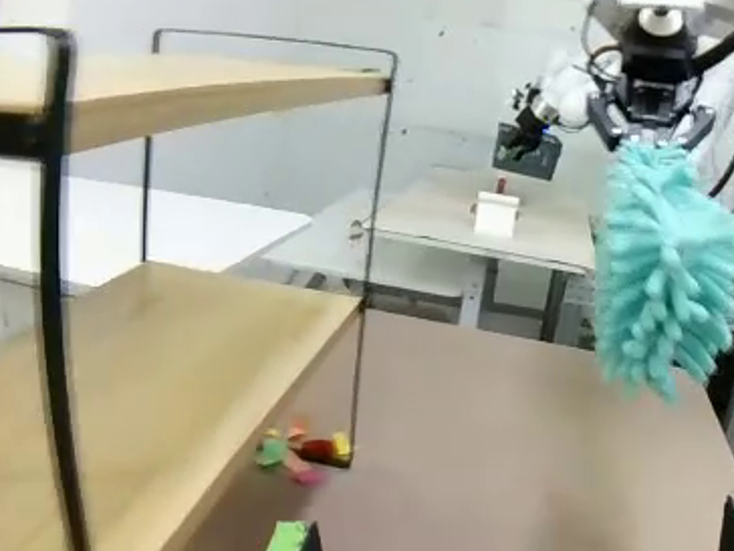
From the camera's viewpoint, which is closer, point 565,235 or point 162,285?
point 162,285

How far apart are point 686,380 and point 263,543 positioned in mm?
630

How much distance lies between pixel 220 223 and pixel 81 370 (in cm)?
102.2

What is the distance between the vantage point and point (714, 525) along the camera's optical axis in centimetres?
58.2

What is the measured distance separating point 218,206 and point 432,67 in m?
2.021

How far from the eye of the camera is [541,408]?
784 mm

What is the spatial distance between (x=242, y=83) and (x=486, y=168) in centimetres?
315.4

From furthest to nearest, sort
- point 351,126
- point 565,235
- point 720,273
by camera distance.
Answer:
point 351,126
point 565,235
point 720,273

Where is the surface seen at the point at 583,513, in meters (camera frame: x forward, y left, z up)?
(0.595, -0.188, -0.210)

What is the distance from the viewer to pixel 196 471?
33.4cm

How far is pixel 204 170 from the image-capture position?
2802 millimetres

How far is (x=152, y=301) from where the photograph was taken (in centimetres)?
53.2

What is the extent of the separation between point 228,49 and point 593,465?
2406mm

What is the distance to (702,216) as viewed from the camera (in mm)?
344

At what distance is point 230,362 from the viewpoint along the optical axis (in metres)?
0.452

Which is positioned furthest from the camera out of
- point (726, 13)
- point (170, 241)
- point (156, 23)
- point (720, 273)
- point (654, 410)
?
point (156, 23)

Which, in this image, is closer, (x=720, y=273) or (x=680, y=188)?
(x=720, y=273)

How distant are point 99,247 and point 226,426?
3.054ft

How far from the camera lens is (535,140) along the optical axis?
2.001m

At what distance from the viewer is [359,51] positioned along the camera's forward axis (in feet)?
10.799

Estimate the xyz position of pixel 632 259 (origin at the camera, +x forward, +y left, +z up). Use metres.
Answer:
(0.319, -0.121, 0.009)

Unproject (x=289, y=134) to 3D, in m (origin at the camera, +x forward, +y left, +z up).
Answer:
(3.511, 0.389, 0.688)

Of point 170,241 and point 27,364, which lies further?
point 170,241
